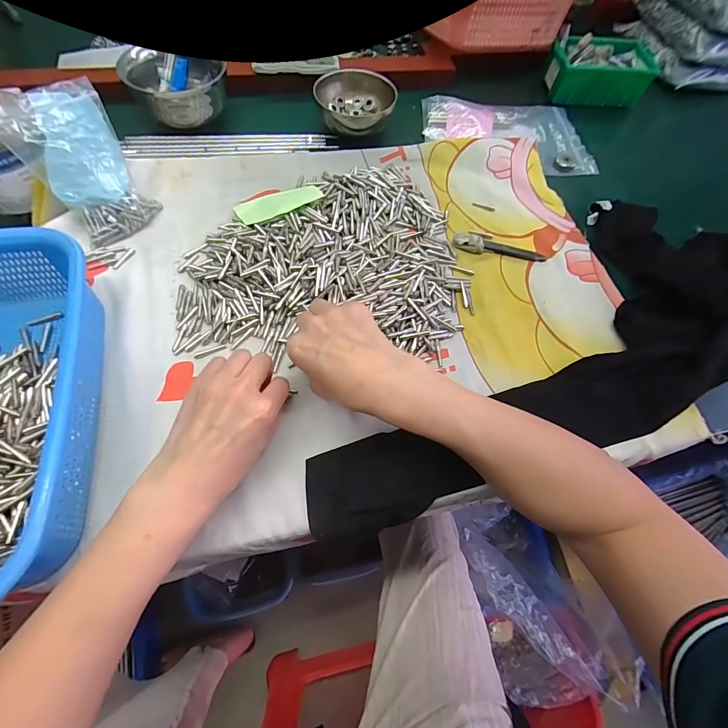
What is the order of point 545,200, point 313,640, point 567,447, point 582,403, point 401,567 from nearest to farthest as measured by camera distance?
1. point 567,447
2. point 582,403
3. point 545,200
4. point 401,567
5. point 313,640

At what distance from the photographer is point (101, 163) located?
0.350m

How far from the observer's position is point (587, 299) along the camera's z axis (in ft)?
1.238

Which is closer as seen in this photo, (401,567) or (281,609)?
(401,567)

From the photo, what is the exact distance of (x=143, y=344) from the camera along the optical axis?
332mm

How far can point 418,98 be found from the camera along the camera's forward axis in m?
0.522

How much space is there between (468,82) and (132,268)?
2.223 feet

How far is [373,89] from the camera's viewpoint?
18.50 inches

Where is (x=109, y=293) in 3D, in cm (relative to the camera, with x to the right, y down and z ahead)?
(-25.8, -7.2, 35.6)

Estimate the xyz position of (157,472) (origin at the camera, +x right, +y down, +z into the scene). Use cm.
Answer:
(-13.0, 6.8, 22.0)

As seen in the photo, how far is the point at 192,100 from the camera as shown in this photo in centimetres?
44.0

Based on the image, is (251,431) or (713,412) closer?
(251,431)

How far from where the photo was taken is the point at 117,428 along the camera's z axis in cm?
29.1

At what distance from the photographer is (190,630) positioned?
0.781m

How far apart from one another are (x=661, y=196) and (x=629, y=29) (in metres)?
0.402

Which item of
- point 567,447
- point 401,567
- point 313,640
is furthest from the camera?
point 313,640

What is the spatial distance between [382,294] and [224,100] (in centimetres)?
36.0

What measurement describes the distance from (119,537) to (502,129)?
645 mm

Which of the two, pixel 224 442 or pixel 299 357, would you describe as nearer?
pixel 224 442

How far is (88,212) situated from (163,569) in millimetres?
368

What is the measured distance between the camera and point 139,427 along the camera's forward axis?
0.293 meters

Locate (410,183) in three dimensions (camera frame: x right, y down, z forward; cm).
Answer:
(5.8, -22.7, 44.1)

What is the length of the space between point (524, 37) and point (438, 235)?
0.366 metres
